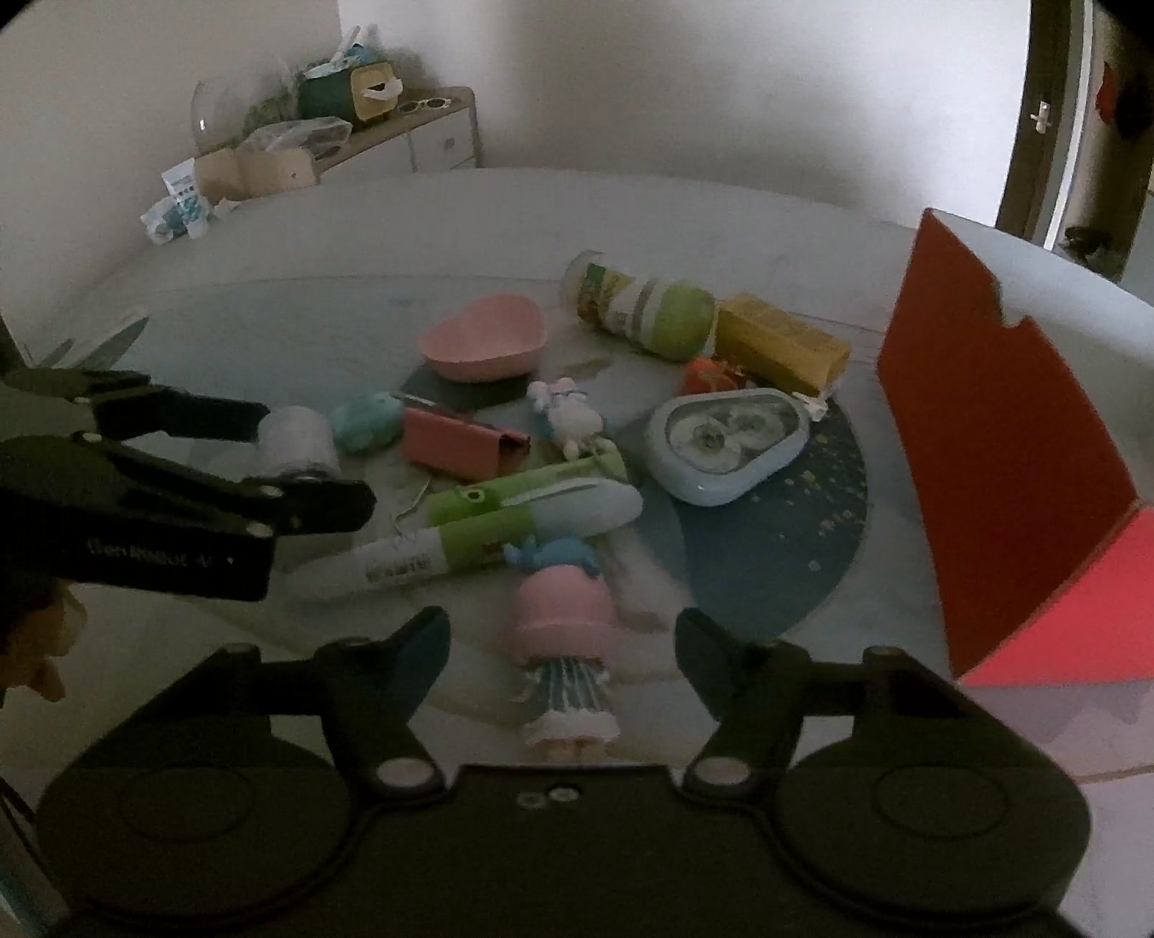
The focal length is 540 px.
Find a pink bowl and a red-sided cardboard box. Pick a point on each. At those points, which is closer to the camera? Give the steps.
Pink bowl: at (495, 340), depth ~ 25.7 cm
Red-sided cardboard box: at (1015, 366), depth ~ 12.4 cm
Comparison: 12.4 < 25.7
Closer to the camera: red-sided cardboard box
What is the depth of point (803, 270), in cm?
34.7
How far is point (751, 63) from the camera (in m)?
0.743
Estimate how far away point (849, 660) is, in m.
0.153
